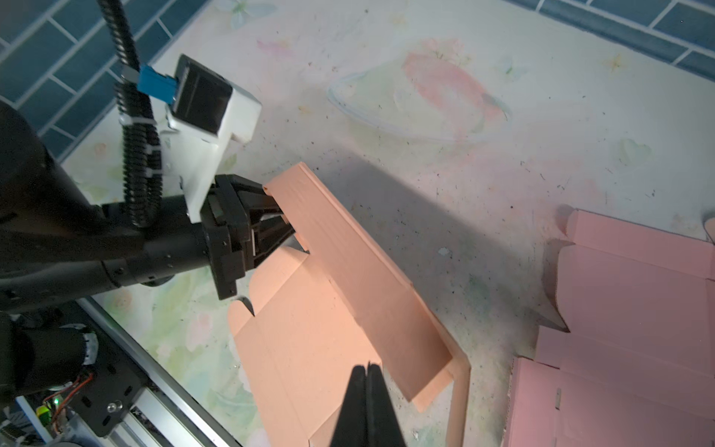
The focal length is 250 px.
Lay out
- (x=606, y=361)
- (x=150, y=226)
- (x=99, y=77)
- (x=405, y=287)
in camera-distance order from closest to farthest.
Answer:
(x=405, y=287) → (x=150, y=226) → (x=606, y=361) → (x=99, y=77)

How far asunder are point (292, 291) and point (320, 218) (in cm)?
14.3

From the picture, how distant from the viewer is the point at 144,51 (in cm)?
49.7

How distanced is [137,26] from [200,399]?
23.23 inches

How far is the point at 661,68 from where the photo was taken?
0.369 meters

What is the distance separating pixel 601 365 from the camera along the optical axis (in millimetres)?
268

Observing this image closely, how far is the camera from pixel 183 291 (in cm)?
33.9

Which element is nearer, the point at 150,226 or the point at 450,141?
the point at 150,226

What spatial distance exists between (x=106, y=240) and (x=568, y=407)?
0.433 meters

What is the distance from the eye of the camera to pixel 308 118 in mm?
399

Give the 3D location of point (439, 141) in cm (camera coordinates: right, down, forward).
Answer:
(11.9, -10.9, 36.7)

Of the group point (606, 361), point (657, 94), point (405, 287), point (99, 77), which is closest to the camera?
point (405, 287)

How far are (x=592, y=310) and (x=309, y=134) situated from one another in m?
0.424

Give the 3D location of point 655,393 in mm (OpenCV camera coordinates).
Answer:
(320, 170, 255)

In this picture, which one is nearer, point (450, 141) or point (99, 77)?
point (450, 141)

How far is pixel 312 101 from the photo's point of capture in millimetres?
408

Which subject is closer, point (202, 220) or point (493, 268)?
point (202, 220)

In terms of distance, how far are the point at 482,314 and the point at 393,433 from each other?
277mm

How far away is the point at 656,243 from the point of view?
0.963 feet

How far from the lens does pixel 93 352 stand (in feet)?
1.021

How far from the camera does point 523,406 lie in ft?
0.866

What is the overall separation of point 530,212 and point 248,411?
416 mm

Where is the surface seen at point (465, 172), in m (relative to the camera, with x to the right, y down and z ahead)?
(0.150, -0.065, 0.350)
